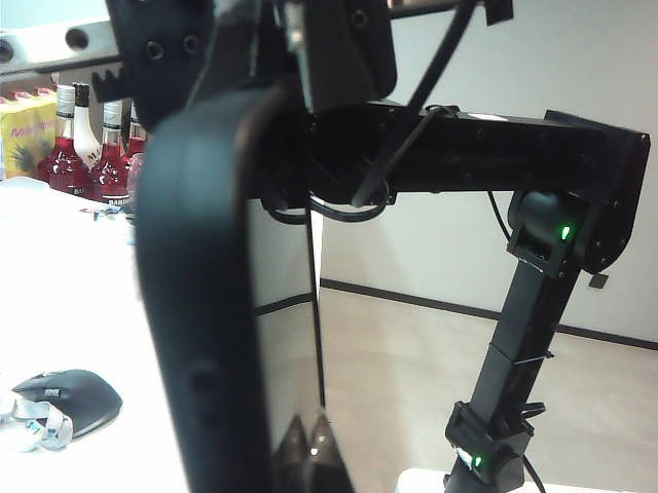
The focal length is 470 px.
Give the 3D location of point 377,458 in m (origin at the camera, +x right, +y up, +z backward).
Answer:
(0.134, -0.708, -1.572)

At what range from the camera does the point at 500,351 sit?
1.502ft

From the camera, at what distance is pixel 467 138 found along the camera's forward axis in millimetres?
289

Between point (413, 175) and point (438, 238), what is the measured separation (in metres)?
2.246

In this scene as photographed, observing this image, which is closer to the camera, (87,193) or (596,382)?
(87,193)

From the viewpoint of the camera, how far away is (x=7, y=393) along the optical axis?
55.6 cm

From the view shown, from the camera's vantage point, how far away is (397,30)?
1.999 meters

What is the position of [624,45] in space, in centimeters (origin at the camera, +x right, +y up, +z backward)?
(119.2, 84.1, -194.3)

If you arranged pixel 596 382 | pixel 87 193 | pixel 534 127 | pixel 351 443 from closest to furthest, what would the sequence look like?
pixel 534 127 → pixel 87 193 → pixel 351 443 → pixel 596 382

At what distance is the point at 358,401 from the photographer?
5.953 ft

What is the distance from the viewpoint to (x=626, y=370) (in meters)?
2.454

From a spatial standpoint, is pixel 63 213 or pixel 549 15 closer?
pixel 63 213

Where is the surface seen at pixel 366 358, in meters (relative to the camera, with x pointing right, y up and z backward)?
(0.128, -0.497, -2.080)

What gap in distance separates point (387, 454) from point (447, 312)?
119.7 centimetres

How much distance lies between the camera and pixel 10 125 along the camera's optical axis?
842 mm

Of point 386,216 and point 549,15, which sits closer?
point 549,15

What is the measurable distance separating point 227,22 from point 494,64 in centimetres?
215.7

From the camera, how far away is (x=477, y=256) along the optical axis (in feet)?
8.239

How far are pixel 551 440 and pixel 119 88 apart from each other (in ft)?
6.760

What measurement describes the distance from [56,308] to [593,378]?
7.803ft

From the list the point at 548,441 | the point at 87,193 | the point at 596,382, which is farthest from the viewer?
the point at 596,382

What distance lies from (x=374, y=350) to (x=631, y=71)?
163.7 cm

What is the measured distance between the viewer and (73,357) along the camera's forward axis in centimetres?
63.8
